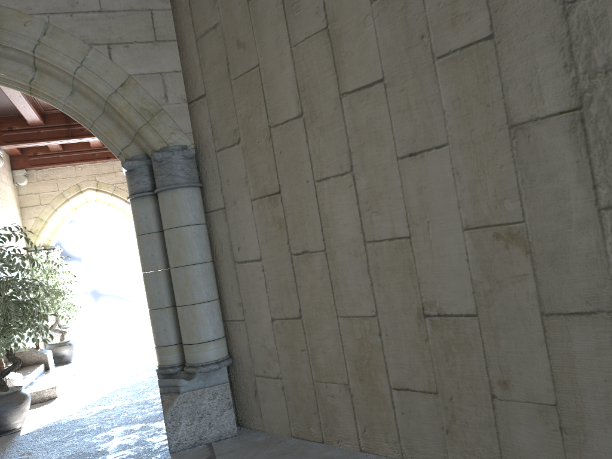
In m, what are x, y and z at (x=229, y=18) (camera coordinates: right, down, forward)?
(-0.42, -1.30, 2.91)

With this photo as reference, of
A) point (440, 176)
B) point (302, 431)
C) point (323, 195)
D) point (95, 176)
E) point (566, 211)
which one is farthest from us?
point (95, 176)

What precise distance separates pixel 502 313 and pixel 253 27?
1.92 meters

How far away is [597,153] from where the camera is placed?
1.72 metres

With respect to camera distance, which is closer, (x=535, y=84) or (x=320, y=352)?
(x=535, y=84)

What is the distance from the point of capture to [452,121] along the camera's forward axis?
6.77 feet

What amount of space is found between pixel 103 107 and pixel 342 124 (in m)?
1.57

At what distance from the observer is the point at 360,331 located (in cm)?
253

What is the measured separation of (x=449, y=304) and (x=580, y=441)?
67 cm

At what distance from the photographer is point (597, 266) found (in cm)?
177

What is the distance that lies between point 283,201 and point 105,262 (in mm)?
8333

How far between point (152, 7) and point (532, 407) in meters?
2.93

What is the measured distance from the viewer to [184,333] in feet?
10.3

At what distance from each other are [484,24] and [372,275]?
3.68ft

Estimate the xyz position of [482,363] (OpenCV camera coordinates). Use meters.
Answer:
(0.70, 0.44, 2.10)

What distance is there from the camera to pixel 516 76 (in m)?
1.87

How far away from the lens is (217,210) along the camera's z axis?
321 centimetres

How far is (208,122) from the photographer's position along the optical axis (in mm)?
3164

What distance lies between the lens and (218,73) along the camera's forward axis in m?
3.04

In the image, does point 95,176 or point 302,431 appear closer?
point 302,431

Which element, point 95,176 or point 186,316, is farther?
point 95,176

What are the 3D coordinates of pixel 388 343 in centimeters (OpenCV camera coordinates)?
(38, 41, 242)

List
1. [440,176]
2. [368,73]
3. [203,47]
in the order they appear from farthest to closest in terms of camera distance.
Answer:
[203,47] → [368,73] → [440,176]
